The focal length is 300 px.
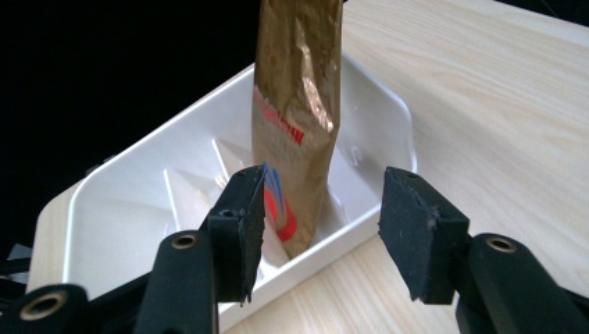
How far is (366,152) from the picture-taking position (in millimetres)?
260

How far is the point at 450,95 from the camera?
27.4cm

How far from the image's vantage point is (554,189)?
7.90 inches

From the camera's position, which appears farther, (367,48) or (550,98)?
(367,48)

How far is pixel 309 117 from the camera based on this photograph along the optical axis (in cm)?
16.7

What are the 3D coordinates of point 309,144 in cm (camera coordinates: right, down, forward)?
(0.9, -1.3, 17.1)

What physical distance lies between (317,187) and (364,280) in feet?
0.269

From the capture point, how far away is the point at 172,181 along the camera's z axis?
0.258m

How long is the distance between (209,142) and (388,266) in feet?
0.578

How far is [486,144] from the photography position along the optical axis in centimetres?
23.6

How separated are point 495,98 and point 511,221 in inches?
4.49

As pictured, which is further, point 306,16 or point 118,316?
point 306,16

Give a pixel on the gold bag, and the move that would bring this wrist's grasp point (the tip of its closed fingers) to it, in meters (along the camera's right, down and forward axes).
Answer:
(295, 118), offset (-0.008, -0.034, 0.063)

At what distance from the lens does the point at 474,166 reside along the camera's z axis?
0.755ft

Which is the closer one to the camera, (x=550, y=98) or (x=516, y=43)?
(x=550, y=98)

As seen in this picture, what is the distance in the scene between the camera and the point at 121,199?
0.863 feet

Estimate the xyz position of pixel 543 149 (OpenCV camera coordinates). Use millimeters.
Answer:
(182, -12, 218)

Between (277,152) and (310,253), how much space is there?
0.223 ft
